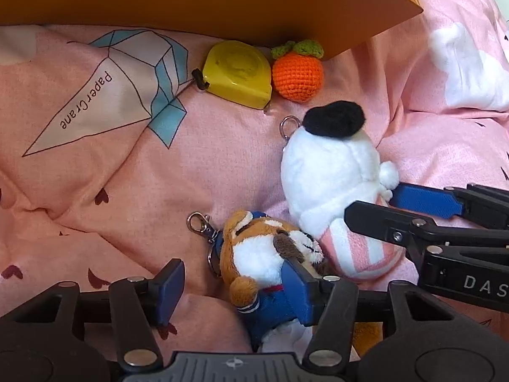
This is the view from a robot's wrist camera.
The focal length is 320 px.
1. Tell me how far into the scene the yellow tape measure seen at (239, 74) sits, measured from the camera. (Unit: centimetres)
22.4
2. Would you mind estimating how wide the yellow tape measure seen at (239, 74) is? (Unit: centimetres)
5.4
